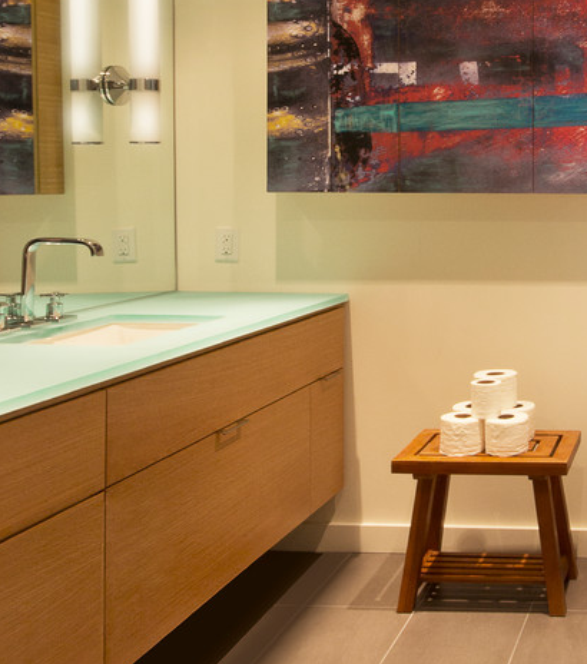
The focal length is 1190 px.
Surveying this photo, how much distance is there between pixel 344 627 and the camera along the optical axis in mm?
3214

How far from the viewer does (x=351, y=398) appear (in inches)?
151

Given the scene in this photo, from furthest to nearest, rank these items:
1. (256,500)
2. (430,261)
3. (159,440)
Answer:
(430,261) → (256,500) → (159,440)

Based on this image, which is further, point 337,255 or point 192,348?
point 337,255

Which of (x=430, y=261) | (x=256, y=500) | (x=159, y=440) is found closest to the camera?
(x=159, y=440)

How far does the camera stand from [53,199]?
9.85 ft

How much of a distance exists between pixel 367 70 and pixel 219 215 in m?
0.69

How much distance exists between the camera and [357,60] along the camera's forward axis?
3.58m

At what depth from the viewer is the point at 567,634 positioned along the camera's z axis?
309 centimetres

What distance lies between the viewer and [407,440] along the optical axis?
12.5ft

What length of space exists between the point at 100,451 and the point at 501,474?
1.40 meters

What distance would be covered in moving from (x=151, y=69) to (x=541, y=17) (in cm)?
117

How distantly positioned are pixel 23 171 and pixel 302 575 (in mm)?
1527

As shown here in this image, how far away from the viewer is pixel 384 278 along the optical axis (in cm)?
377

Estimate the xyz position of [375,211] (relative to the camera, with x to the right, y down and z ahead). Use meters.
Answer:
(0.26, -0.38, 3.75)

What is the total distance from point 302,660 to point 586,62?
1.86 m

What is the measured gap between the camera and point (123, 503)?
7.68ft

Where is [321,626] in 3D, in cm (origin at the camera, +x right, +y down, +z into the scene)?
(8, 78, 323)

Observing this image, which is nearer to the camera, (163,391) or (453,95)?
(163,391)

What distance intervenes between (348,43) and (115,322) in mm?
1148

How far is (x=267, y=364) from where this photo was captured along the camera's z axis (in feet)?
10.2

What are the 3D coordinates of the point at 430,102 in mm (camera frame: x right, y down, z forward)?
(411, -693, 3535)

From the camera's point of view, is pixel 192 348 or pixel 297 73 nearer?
pixel 192 348
